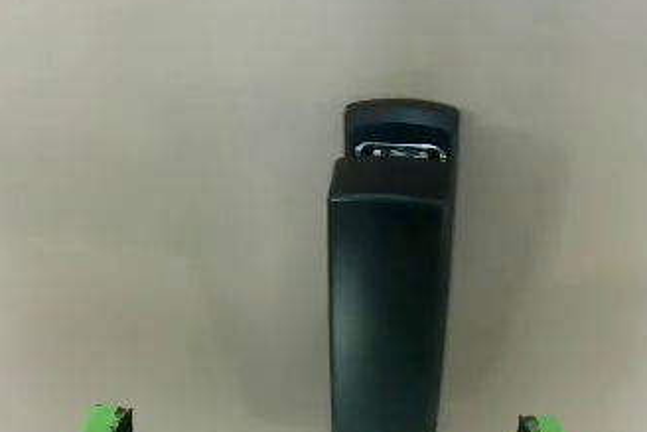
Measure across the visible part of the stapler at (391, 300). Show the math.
True span ≈ 2.8 cm
Edges: (327, 297), (445, 304)
Span in pixels = sqrt((445 - 327)^2 + (304 - 297)^2) = 118 px
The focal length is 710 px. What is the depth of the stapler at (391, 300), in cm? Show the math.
Distance = focal length * true span / span in pixels = 710 * 2.8 / 118 = 16.8 cm
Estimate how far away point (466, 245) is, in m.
0.207
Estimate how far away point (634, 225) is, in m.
0.194
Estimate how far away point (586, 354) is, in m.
0.211
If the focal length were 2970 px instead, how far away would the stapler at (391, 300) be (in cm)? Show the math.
Distance = focal length * true span / span in pixels = 2970 * 2.8 / 118 = 70.5 cm
